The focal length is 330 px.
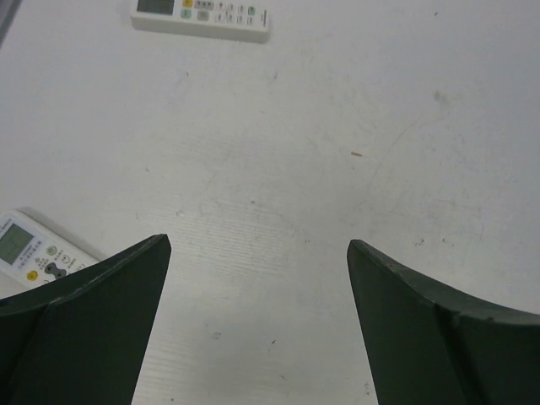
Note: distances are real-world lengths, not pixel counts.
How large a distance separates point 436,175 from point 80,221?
368 mm

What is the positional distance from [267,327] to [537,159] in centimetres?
35.9

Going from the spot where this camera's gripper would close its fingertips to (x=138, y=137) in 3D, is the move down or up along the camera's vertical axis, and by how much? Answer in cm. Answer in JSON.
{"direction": "up", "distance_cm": 8.7}

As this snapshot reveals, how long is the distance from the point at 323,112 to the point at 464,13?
0.780 feet

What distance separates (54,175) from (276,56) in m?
0.262

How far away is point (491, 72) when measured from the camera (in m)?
0.396

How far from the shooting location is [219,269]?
31.6 centimetres

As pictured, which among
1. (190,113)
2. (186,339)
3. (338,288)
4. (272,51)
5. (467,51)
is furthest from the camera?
(467,51)

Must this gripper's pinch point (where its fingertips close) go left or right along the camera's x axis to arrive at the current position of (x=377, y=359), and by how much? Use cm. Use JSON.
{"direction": "right", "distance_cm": 4.1}

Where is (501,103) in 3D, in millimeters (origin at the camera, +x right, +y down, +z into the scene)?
(276, -122, 388)

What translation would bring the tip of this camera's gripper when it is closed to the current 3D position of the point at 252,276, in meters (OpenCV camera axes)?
(-0.010, 0.050, 0.168)

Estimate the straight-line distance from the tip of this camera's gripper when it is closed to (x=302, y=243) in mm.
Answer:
185

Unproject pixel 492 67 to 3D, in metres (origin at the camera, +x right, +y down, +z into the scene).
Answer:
(0.272, -0.169, 0.398)

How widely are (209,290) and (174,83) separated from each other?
0.720ft

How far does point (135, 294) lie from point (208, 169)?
0.232 metres

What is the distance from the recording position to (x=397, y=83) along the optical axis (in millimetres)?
380

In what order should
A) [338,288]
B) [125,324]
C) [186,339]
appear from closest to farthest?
[125,324], [186,339], [338,288]

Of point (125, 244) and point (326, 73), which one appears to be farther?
point (326, 73)

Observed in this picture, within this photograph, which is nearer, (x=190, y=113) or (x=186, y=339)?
(x=186, y=339)

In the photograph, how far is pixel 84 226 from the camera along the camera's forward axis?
0.312 m

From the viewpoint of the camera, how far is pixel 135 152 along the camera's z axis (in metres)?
0.332

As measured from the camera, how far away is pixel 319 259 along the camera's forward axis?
1.073 feet

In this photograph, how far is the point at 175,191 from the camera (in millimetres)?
328

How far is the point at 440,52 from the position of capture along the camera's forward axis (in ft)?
1.297

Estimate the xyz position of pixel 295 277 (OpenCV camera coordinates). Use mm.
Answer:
(27, 68, 321)

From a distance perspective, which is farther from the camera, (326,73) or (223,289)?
(326,73)

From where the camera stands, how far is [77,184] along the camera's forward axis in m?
0.320
